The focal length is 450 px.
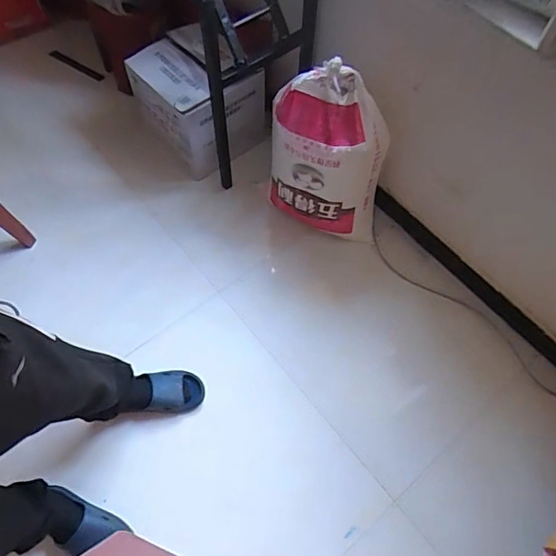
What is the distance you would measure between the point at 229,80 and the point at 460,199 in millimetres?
801

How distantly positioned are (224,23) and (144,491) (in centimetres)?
137.3

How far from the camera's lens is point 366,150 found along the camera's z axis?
1259 millimetres

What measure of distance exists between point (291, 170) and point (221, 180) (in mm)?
358

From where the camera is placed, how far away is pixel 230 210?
1.71 m

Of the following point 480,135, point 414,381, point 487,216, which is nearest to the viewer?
point 480,135

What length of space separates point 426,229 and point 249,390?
82.6 cm

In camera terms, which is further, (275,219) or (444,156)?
(275,219)

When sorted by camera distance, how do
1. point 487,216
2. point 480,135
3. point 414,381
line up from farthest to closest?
point 414,381, point 487,216, point 480,135

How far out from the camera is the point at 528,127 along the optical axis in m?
1.16

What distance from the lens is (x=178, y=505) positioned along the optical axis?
1.33 m

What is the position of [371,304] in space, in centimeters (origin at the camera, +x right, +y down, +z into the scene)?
(33.7, 9.7, 162.4)

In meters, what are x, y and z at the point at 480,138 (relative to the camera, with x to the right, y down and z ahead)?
(0.564, -0.389, 1.253)

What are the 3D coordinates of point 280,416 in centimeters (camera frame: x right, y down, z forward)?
(0.7, 43.6, 141.9)

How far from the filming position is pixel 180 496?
134.2 centimetres

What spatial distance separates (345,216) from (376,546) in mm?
960

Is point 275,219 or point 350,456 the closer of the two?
point 350,456

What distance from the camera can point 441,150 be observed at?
4.442 feet

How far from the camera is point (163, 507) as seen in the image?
1324 mm

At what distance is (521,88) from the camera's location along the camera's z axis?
1082 millimetres

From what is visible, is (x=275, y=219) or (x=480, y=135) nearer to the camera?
(x=480, y=135)

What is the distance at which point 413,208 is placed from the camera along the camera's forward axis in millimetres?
1553

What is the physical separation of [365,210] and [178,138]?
0.67 metres
